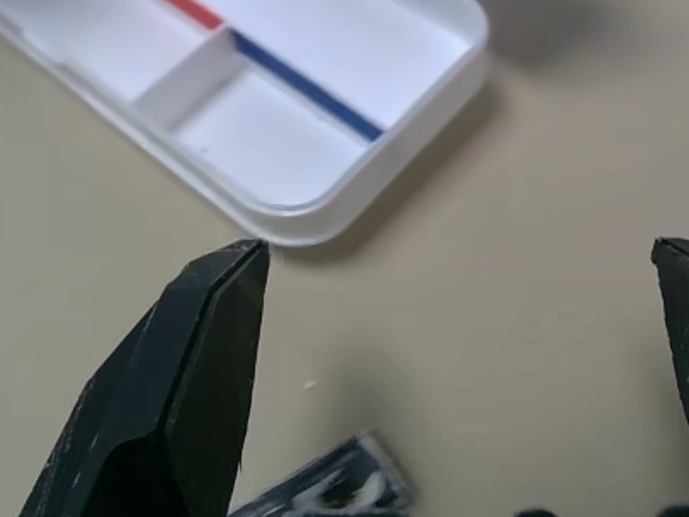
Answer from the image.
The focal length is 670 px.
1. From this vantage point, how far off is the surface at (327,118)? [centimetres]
about 19.6 centimetres
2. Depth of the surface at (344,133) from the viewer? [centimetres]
about 19.4 centimetres
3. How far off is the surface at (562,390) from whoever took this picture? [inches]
about 6.4 inches
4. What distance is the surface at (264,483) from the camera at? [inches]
about 6.2 inches
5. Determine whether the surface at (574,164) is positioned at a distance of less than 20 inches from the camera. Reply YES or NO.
YES
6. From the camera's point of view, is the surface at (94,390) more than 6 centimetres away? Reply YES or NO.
YES
